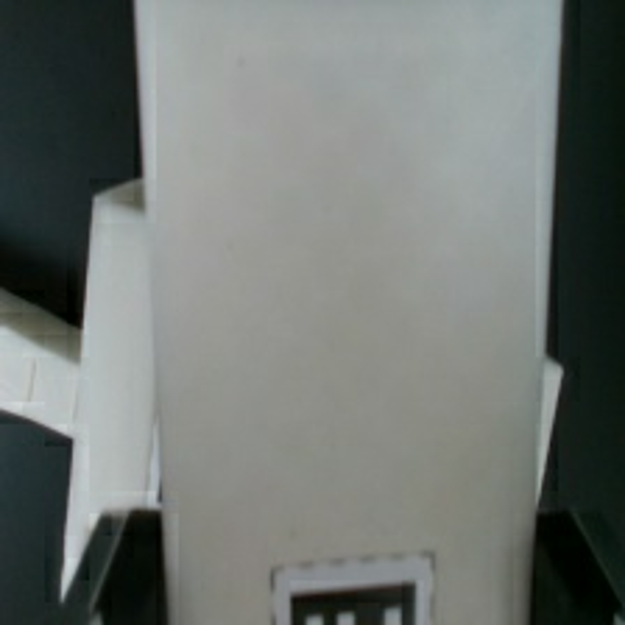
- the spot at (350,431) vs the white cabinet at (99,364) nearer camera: The spot at (350,431).
